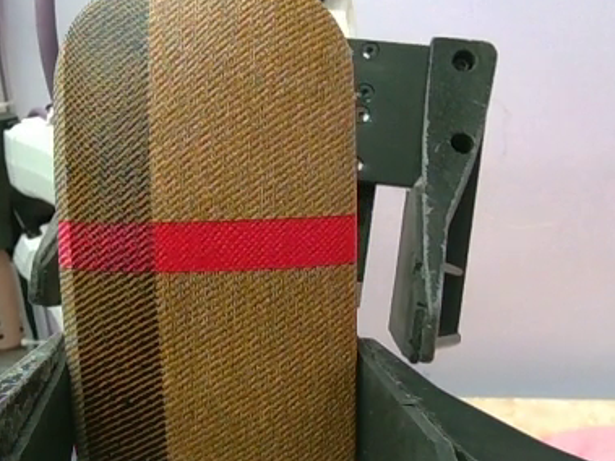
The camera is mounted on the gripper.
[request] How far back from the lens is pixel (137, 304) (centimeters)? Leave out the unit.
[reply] 11.5
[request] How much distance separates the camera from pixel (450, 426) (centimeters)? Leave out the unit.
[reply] 9.4
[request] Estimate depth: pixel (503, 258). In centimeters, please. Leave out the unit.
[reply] 77.2
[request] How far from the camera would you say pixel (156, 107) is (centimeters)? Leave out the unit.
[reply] 11.2
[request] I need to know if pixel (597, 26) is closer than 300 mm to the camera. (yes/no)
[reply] no
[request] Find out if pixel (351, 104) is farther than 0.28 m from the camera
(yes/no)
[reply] no
